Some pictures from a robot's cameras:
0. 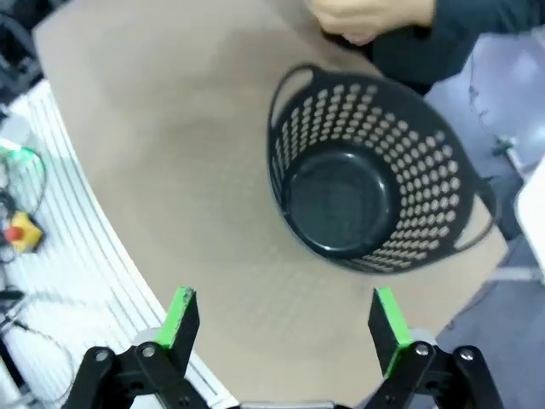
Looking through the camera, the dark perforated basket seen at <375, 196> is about 523 mm away.
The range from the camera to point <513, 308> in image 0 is 1325 mm.
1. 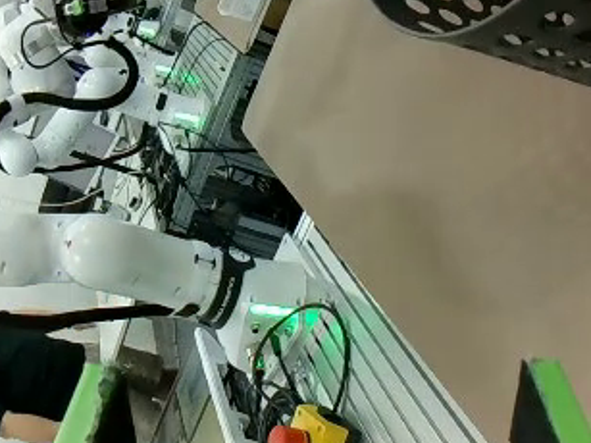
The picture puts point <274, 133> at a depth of 1037 mm.
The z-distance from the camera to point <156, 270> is 1019 mm.
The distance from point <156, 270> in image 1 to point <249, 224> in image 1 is 1412 mm.
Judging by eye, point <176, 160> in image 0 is 525 mm from the camera.
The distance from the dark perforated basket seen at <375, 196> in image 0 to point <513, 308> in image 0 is 1563 mm.
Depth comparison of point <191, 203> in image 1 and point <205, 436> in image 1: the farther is point <191, 203> in image 1.
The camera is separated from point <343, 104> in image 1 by 847 mm.
